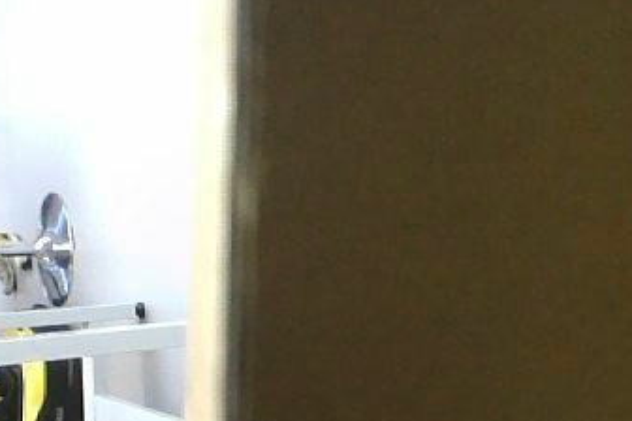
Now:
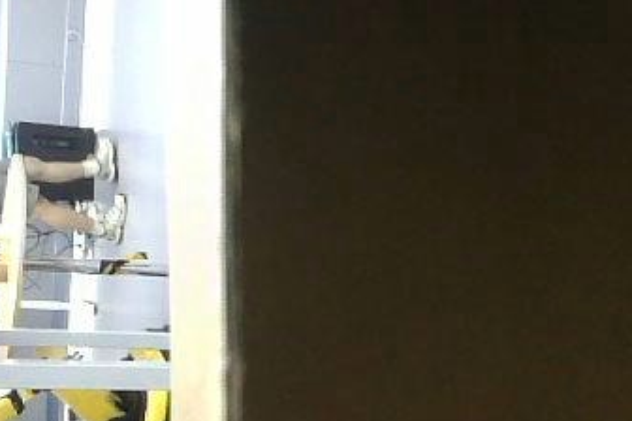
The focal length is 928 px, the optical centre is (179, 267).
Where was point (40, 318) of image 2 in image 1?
out of view
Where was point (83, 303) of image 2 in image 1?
out of view
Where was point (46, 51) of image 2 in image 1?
out of view
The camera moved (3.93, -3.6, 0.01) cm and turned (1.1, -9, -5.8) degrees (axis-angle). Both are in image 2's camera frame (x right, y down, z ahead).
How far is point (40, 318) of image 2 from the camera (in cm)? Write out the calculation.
Match in image 1: out of view, so can't triangulate
Depth by eye ≈ 556.7 cm
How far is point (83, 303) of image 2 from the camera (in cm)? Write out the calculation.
Match in image 1: out of view, so can't triangulate
Depth by eye ≈ 529.8 cm
